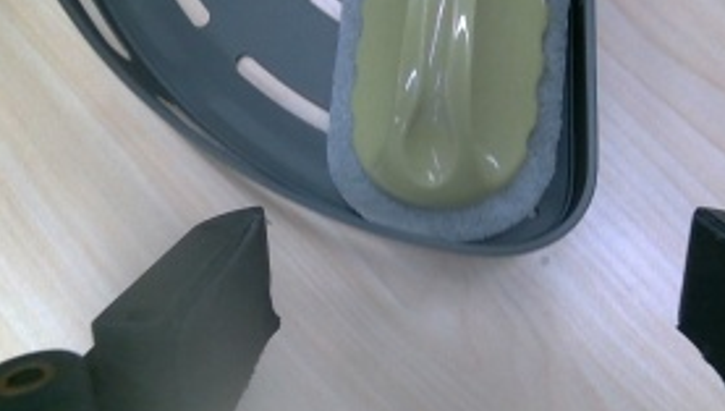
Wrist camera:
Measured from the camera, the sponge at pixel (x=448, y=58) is 6.8 in away.
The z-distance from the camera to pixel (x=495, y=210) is 7.2 in.
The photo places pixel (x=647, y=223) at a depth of 7.8 in.
